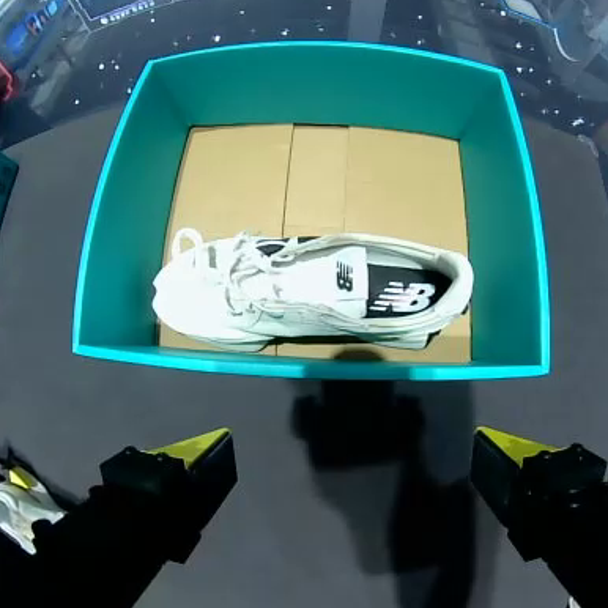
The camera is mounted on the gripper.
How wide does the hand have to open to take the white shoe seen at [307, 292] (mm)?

79 millimeters

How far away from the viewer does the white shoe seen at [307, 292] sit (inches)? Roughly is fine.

10 inches

